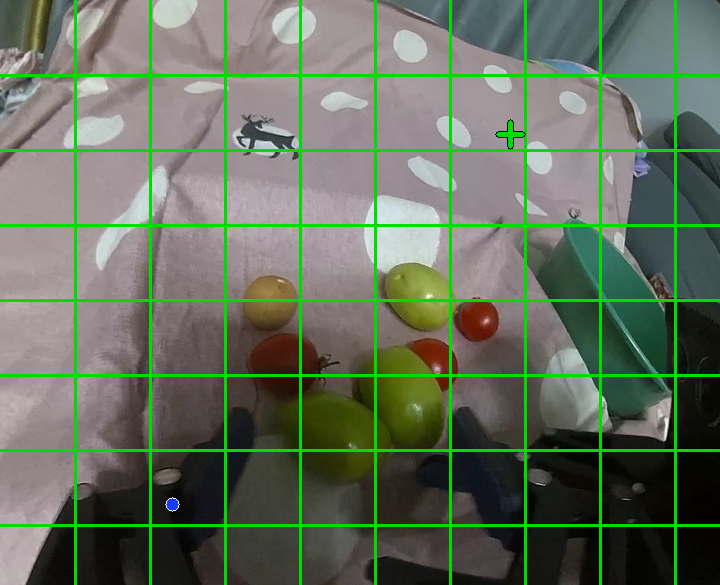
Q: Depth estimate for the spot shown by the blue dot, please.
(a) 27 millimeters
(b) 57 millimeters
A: (b) 57 millimeters
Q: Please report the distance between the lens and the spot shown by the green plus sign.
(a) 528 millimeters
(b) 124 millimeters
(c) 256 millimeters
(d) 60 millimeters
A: (a) 528 millimeters
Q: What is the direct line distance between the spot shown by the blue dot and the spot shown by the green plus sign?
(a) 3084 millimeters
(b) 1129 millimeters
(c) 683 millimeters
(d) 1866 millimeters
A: (c) 683 millimeters
